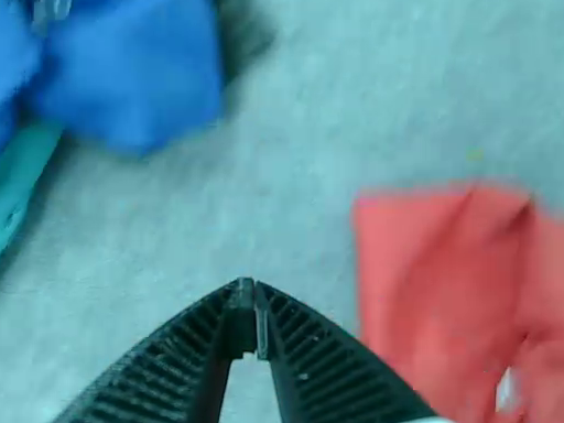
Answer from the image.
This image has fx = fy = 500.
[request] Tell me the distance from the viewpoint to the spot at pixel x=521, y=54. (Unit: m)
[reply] Around 0.277 m
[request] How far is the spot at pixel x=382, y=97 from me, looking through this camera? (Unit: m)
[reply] Around 0.271 m
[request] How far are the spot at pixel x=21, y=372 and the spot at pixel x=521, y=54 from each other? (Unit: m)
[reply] Around 0.318 m
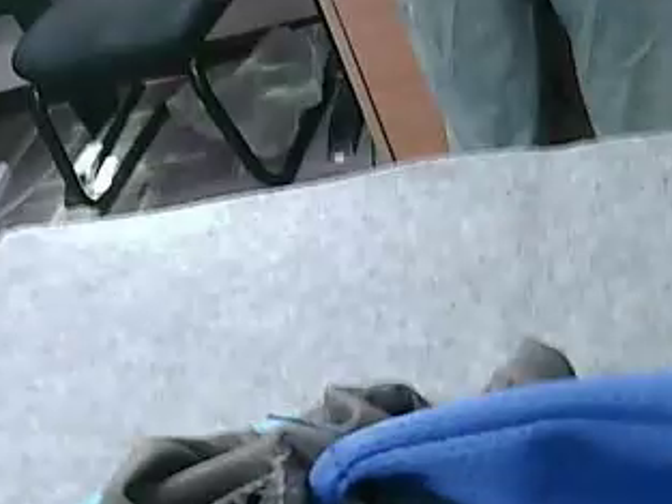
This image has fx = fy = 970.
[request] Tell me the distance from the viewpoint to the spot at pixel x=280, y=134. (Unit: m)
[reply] Around 2.114 m
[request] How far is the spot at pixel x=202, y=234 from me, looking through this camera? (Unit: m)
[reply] Around 0.632 m
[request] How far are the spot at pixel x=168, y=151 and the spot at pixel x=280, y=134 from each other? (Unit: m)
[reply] Around 0.305 m
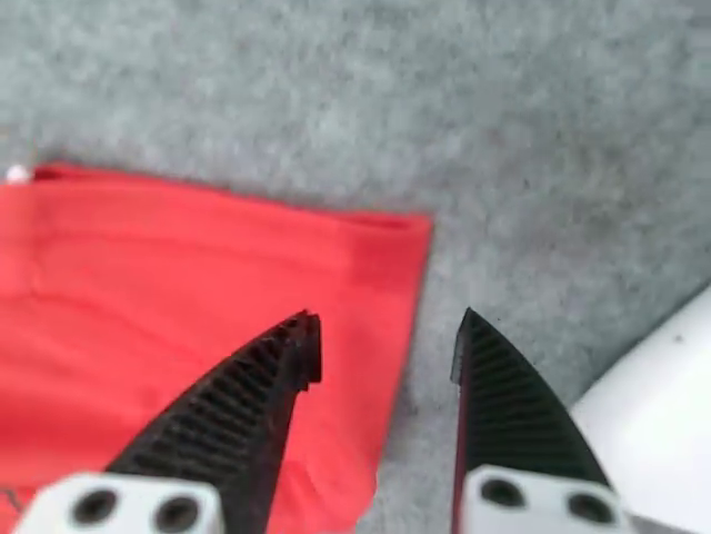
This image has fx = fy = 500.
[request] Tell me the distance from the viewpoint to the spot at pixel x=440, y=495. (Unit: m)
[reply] Around 0.200 m
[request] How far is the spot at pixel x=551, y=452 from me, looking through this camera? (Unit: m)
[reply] Around 0.086 m
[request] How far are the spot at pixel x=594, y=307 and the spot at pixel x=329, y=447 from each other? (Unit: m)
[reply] Around 0.106 m
